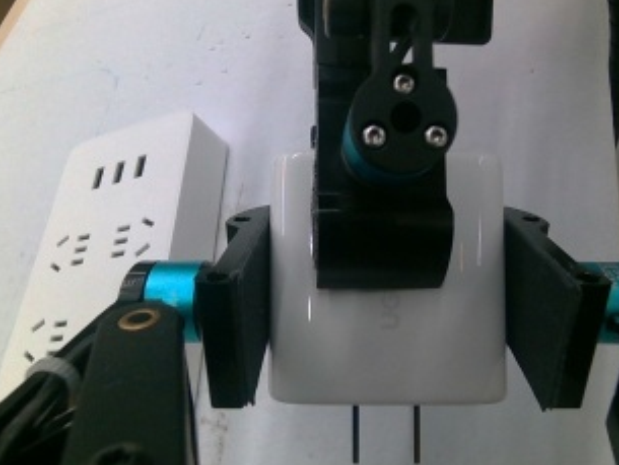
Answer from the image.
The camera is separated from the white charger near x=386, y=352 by 9.0 centimetres.
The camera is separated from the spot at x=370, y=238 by 8.2 centimetres.
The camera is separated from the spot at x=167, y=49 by 31.8 centimetres.
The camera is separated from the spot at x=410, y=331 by 8.9 centimetres.
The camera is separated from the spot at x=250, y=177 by 23.0 centimetres.
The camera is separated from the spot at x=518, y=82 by 18.5 centimetres.
